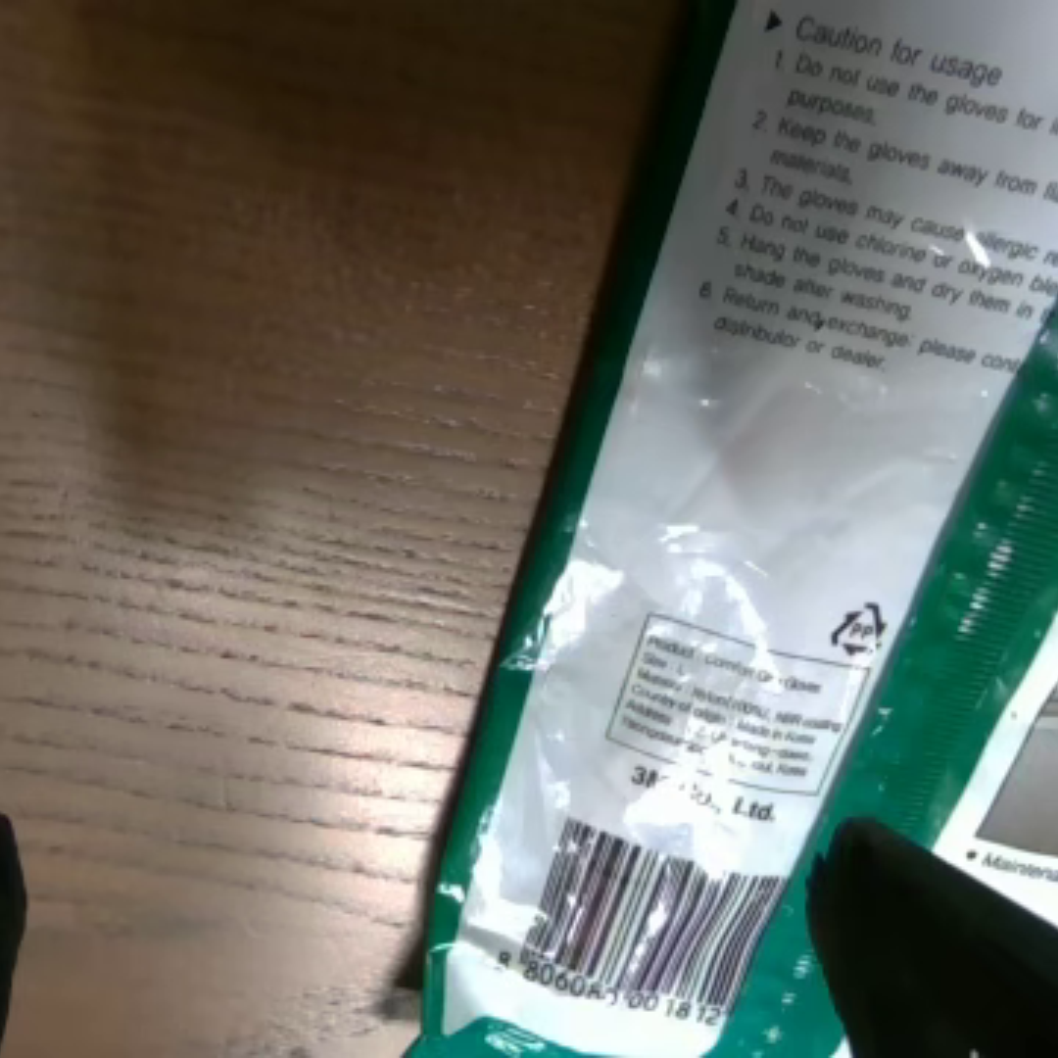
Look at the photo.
Can you estimate how wide the barcode actually is?

34 mm

Let me know the depth of the barcode.

152 mm

